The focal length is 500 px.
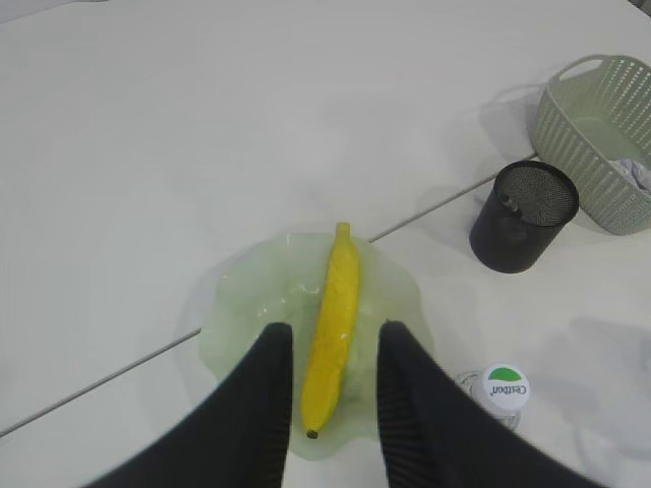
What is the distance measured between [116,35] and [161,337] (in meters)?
0.499

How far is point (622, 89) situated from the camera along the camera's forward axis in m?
0.656

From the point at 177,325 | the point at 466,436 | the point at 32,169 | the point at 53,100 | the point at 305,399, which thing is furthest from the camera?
the point at 53,100

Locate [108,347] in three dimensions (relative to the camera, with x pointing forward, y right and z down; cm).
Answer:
(52.1, -22.5, 12.5)

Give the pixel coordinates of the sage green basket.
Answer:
(601, 141)

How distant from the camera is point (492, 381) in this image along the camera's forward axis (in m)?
0.333

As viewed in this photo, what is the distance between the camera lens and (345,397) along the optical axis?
48.2cm

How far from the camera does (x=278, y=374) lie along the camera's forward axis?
9.4 centimetres

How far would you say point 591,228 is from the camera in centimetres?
60.6

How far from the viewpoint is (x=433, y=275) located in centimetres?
56.9

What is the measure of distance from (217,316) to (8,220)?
0.307 metres

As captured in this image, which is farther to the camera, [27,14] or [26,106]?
[27,14]

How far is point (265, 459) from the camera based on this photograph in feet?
0.268

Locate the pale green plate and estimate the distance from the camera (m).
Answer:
(244, 295), 0.516 m

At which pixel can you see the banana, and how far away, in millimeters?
[338,304], 504 millimeters

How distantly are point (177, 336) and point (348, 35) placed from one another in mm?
521

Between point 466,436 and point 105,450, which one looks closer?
point 466,436

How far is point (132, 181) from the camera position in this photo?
63.1 centimetres

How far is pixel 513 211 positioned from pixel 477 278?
104 millimetres

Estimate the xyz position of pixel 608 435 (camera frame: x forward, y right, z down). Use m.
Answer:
(0.484, 0.271, 0.201)
